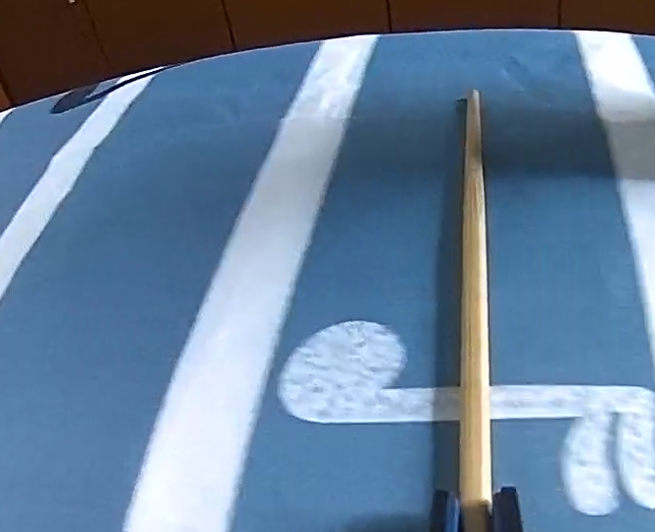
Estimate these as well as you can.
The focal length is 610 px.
What's the extra depth of pixel (506,96) beyond pixel (603,523)? Measure in cm.
Answer: That's about 13.1 cm.
Depth reading at pixel (71,74)? Measure in cm.
Answer: Maybe 151.4 cm.
What depth would a depth sensor at the camera report for pixel (126,229)? Measure in cm.
Answer: Pixel (126,229) sits about 22.7 cm away.
In this image, which is closer: pixel (100,126) or pixel (271,424)?
Answer: It's pixel (271,424).
Taking depth into account, what's the distance between pixel (506,96) and pixel (271,424)? Measure in cm.
Answer: About 16.8 cm.
If I'm looking through this camera, how far away is pixel (434,152)? Measure in cm.
Answer: Maybe 21.9 cm.
